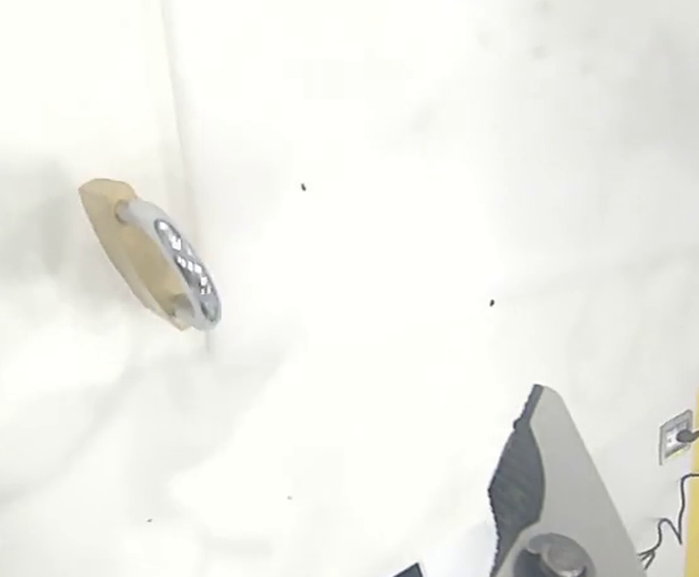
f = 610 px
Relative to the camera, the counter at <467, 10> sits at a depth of 24.8 cm.
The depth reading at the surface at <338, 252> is 23.4 cm.
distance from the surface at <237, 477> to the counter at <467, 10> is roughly 19.6 cm
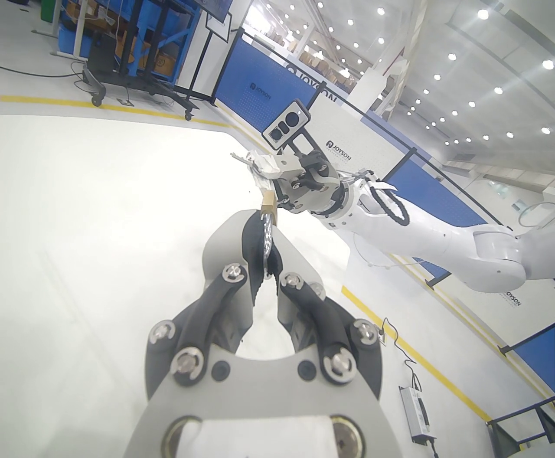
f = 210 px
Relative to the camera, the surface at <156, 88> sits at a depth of 210.5 cm.
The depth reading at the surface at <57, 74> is 158.8 cm.
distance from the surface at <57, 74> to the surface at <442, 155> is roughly 819.7 cm
